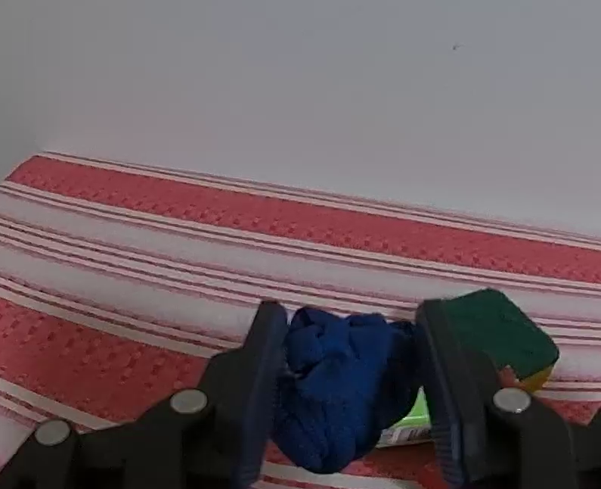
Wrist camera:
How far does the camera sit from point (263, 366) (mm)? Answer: I'd say 99 mm.
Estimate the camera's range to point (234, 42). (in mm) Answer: Point (234, 42) sits about 306 mm away.
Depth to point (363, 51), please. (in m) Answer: Around 0.302 m.
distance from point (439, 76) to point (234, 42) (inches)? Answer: They're about 5.8 in apart.
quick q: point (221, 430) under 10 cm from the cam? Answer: Yep
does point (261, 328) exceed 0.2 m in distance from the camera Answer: Nope
